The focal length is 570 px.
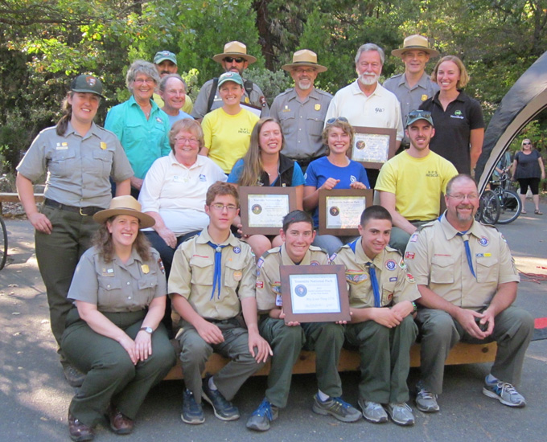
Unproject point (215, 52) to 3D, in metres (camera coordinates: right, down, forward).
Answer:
(-1.28, -3.70, 12.60)

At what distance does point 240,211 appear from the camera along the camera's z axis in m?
5.02

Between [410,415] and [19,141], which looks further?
[19,141]

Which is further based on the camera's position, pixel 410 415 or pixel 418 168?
pixel 418 168

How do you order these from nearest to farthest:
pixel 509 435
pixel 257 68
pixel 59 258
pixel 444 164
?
pixel 509 435, pixel 59 258, pixel 444 164, pixel 257 68

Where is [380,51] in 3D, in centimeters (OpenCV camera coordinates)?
(112, -178, 602)

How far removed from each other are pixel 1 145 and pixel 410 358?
17.9 meters

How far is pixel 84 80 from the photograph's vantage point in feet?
14.6

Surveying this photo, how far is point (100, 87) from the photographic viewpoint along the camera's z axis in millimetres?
4566

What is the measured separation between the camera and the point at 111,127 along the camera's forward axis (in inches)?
210

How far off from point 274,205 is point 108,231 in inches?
59.1

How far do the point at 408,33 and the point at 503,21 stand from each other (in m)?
4.81

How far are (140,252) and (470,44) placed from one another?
21.9 meters

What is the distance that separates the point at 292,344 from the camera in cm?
392

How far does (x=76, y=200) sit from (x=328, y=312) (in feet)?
7.15

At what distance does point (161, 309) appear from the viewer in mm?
4086

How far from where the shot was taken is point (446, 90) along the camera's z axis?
5848 mm

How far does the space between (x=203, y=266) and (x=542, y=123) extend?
78.4 feet

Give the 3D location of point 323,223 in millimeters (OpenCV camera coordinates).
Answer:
(458, 18, 5227)

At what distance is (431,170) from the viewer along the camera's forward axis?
5312 mm

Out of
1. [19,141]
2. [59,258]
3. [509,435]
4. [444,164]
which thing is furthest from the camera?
[19,141]

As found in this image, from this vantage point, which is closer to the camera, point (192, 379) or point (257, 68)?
point (192, 379)

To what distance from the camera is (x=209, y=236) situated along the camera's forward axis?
4.30 metres
